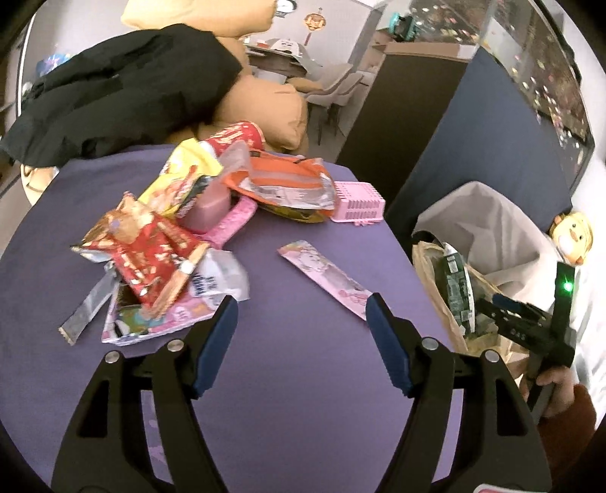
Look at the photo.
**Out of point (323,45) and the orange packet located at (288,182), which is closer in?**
orange packet located at (288,182)

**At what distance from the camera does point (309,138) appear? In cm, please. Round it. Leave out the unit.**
222

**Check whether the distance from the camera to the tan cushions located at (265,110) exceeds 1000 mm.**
no

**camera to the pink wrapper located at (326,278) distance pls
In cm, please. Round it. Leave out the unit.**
21

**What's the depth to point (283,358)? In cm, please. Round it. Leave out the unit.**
15

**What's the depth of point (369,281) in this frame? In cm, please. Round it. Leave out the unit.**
24

